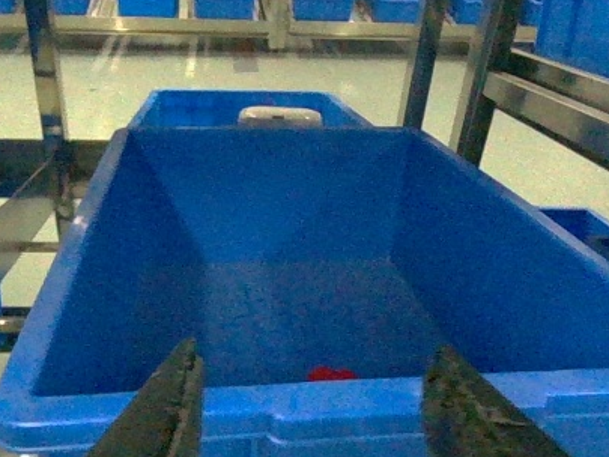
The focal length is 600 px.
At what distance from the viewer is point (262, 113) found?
37.08 inches

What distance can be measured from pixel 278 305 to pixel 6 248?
39.4cm

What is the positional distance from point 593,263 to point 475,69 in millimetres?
721

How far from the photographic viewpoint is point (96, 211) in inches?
17.00

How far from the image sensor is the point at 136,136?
657mm

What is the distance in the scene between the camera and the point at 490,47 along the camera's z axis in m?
1.033

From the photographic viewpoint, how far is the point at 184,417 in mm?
80

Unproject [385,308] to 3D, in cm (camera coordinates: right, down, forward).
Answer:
(8.7, 8.8, 66.6)

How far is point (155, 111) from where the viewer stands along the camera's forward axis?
988 millimetres

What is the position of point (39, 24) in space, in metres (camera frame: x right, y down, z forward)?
(-0.431, -0.333, 0.942)

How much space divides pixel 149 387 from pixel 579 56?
112.6 cm

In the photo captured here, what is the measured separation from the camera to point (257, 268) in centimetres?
72.9

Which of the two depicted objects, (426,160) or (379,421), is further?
(426,160)

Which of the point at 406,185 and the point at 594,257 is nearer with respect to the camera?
the point at 594,257

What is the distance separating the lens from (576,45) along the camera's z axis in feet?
3.462

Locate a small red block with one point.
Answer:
[331,375]

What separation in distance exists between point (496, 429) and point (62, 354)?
0.877ft

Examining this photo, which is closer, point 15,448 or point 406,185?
point 15,448
